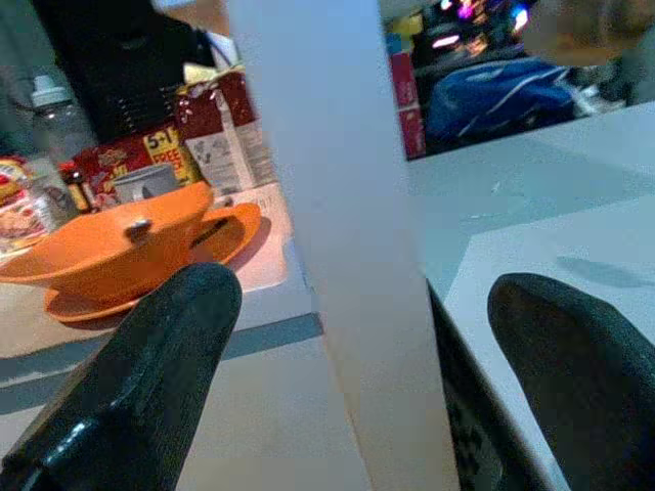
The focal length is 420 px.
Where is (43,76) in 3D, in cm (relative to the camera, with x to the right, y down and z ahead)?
(-50.8, -29.8, 72.8)

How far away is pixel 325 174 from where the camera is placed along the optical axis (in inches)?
12.01

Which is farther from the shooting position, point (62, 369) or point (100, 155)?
point (100, 155)

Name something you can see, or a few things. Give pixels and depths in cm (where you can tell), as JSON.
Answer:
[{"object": "blue bag", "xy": [501, 94], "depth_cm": 87.1}, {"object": "clear bottle", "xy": [54, 115]}, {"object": "white pillar", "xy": [338, 247], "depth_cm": 33.7}, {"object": "grey mug", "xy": [144, 183], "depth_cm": 52.7}]

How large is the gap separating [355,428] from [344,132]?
1.004ft

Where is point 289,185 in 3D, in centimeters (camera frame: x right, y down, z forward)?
(-3.2, -4.4, 30.6)

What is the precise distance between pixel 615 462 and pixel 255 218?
42.5 cm

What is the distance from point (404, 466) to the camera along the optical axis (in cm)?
46.6

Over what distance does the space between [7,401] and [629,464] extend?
0.494 metres

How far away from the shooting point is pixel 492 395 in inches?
11.95

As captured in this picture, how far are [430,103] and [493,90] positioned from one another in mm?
139

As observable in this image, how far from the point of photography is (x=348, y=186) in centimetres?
31.1

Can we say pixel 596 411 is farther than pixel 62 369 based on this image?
No

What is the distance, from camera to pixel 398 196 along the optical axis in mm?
319

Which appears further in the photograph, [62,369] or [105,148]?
[105,148]

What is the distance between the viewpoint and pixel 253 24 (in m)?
0.254

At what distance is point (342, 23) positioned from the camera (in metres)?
0.258

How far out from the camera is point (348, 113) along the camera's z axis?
0.933 feet
